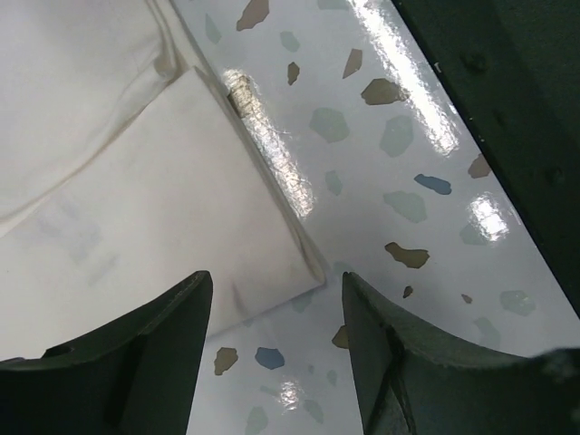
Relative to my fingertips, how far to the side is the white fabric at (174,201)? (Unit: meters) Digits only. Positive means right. -0.056
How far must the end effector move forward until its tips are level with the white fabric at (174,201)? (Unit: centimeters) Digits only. 5.3
